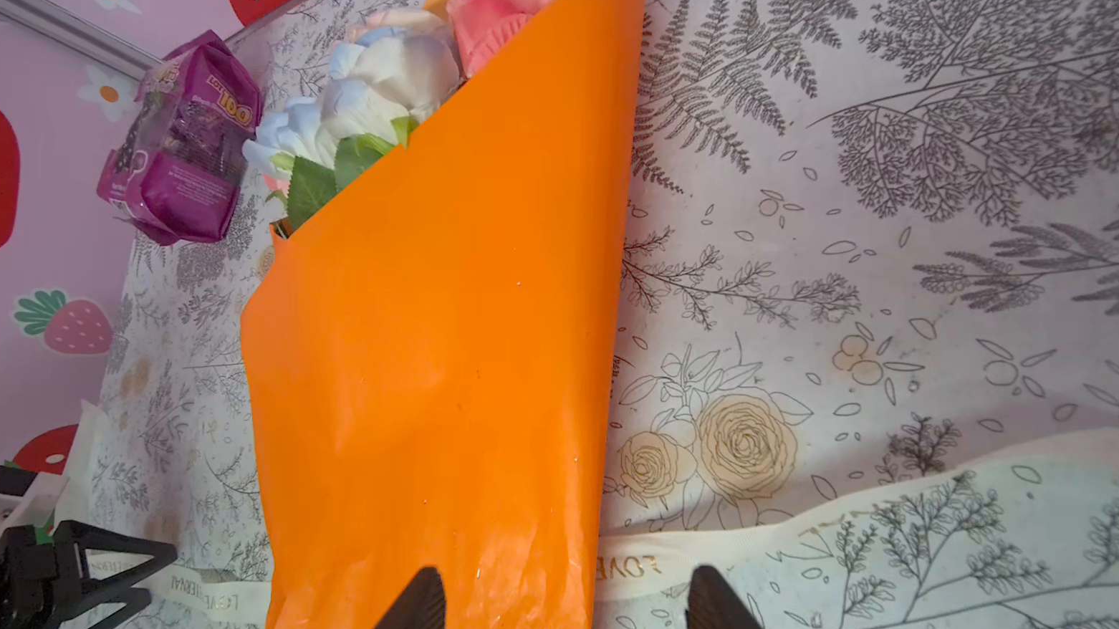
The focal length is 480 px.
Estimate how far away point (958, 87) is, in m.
0.175
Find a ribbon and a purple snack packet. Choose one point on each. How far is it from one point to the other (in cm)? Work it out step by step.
Ribbon: pixel (705, 543), depth: about 19.4 cm
Purple snack packet: pixel (184, 142), depth: about 42.4 cm
Offset in the image plane: about 45.4 cm
Depth offset = 42.4 - 19.4 = 23.0 cm
Total distance = sqrt(offset in the image plane^2 + depth offset^2) = sqrt(45.4^2 + 23.0^2) = 50.9 cm
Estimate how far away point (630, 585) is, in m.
0.206
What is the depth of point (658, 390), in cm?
21.5
